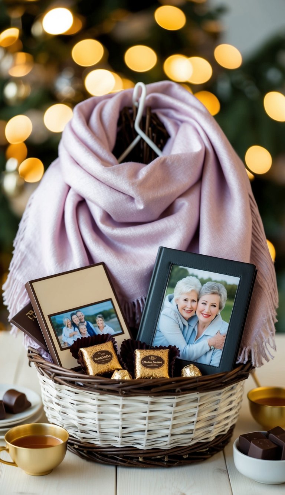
(1) Could you figure out which of the wicker gift basket at (143,414) and the pink pashmina scarf at (144,208) is farther away?
Solution: The pink pashmina scarf.
(2) Find the depth of the dark chocolate square at (264,450).
Solution: 3.9 ft.
(3) Looking at this photo, is the surface at (41,106) or the gold wrapped chocolate at (100,358) farther from where the picture was taken?
Solution: The surface at (41,106).
